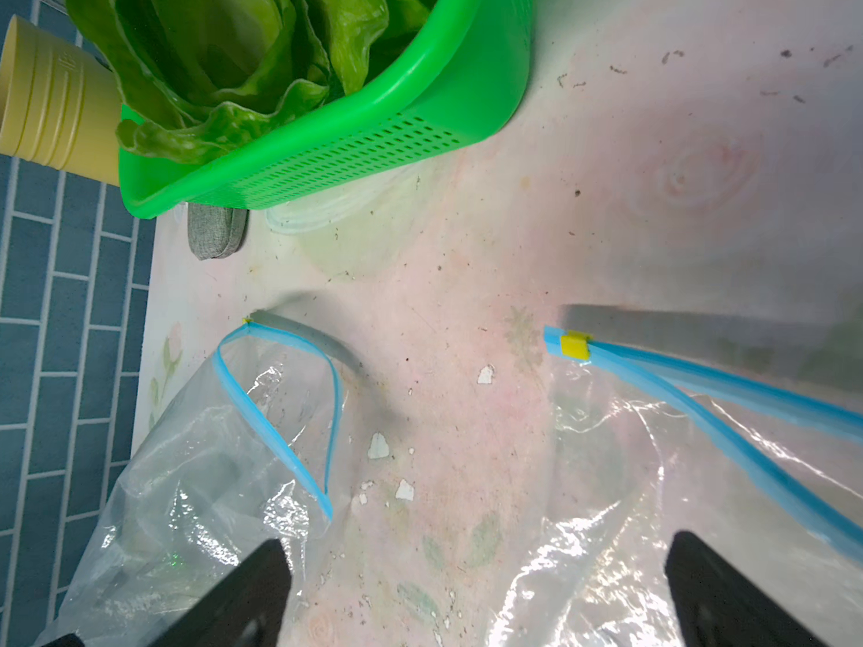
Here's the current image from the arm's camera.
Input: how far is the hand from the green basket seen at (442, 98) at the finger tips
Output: Approximately 0.172 m.
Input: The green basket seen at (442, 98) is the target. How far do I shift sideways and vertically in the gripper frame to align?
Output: Left by 0.014 m, then up by 0.097 m.
